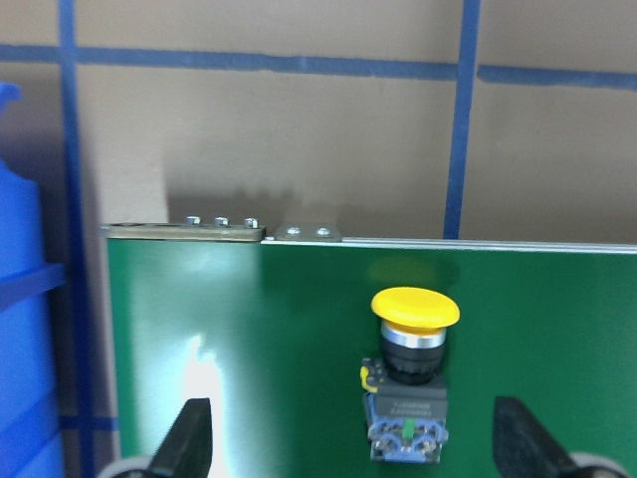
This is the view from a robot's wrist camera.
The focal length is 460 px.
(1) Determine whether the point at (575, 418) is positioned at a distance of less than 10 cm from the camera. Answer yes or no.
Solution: No.
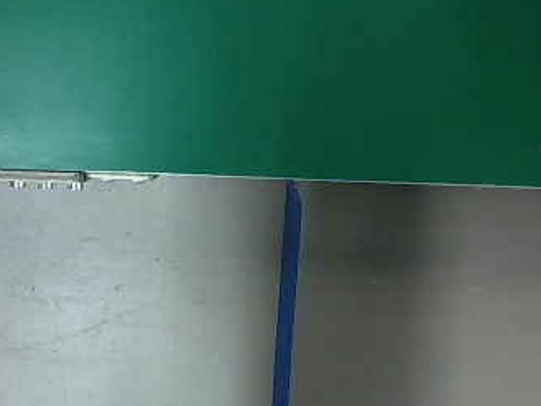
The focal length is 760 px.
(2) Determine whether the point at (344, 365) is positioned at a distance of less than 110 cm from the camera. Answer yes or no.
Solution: Yes.
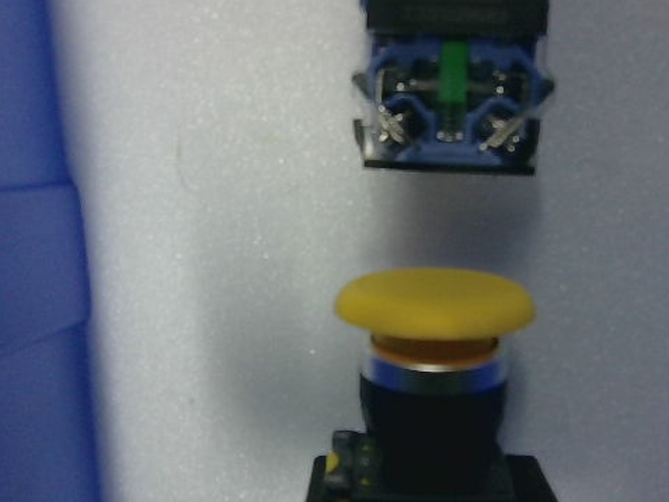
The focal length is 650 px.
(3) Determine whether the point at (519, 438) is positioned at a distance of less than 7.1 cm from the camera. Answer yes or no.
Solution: No.
